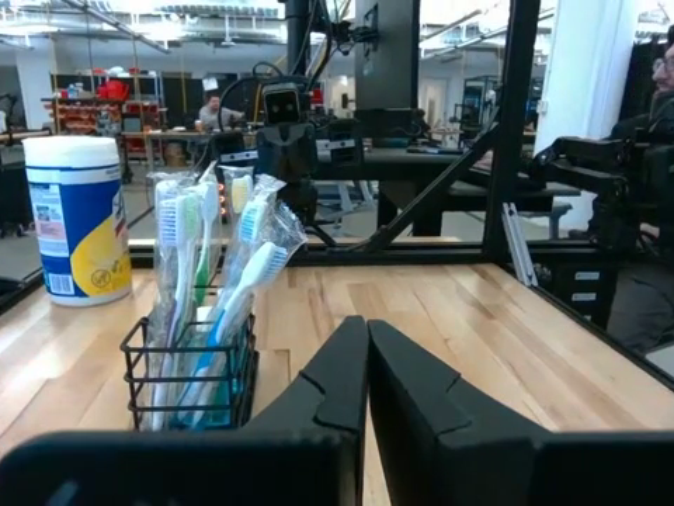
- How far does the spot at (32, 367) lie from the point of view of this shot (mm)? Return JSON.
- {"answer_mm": 528}
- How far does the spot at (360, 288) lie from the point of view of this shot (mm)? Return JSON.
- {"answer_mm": 799}
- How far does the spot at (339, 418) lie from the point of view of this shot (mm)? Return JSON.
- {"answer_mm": 61}
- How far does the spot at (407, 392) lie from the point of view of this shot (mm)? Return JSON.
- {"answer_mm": 71}
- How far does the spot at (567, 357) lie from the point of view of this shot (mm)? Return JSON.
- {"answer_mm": 587}
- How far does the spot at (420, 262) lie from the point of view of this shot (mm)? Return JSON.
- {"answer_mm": 928}
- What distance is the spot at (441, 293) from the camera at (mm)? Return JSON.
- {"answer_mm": 792}
